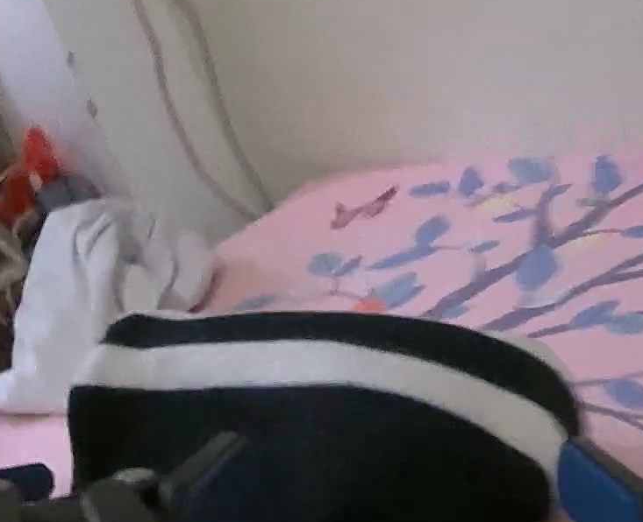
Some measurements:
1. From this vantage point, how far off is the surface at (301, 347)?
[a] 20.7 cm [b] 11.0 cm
[a] 20.7 cm
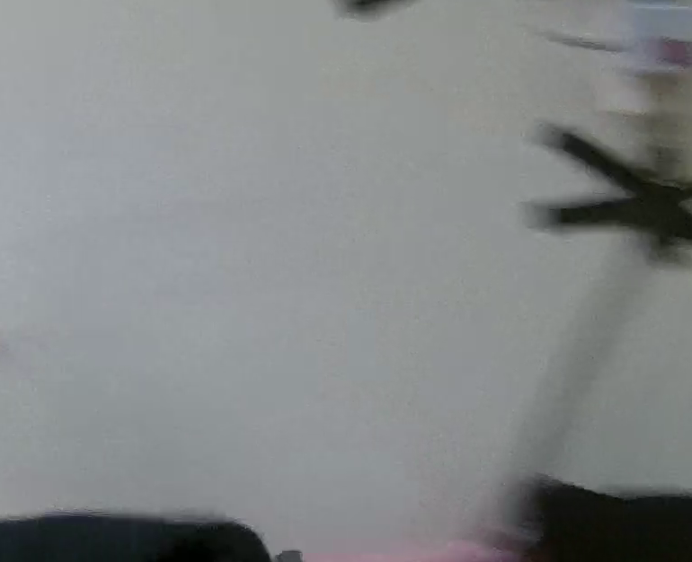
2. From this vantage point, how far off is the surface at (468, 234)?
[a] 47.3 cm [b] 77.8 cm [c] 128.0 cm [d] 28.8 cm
[a] 47.3 cm
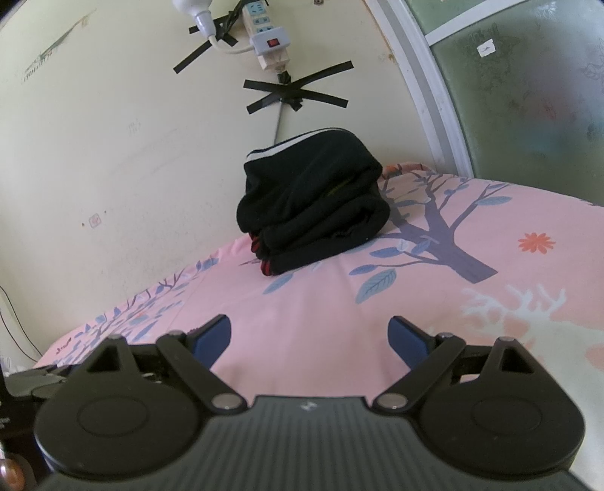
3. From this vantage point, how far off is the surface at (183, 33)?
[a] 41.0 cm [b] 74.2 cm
[a] 41.0 cm
